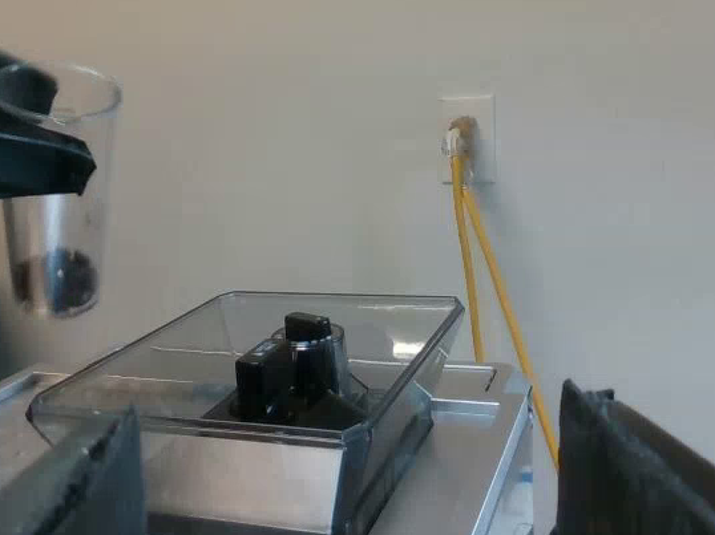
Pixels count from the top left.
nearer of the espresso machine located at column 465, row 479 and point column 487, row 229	the espresso machine located at column 465, row 479
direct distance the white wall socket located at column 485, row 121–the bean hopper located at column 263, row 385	0.85 m
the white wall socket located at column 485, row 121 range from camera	1.13 m
